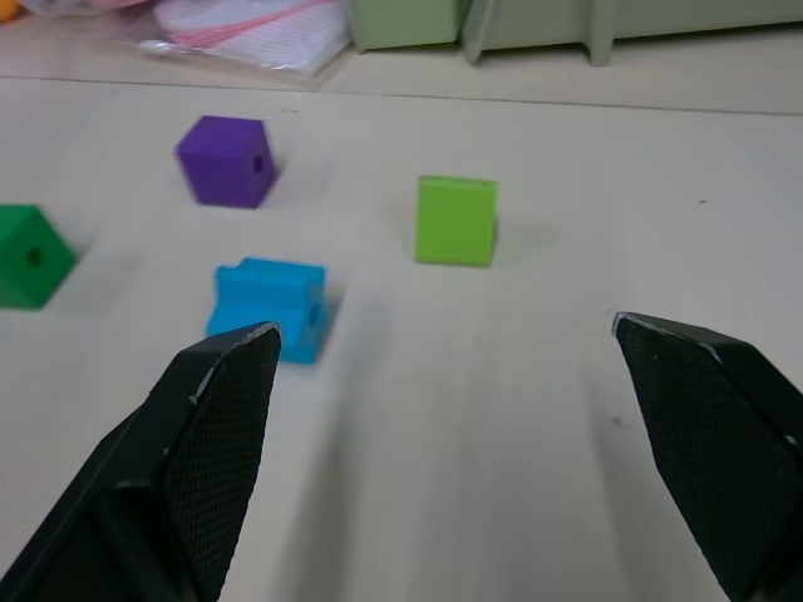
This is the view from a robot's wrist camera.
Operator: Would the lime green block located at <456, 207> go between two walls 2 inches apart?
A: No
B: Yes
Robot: B
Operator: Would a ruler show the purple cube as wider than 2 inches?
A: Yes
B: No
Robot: B
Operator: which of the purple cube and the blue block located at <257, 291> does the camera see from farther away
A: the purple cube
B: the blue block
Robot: A
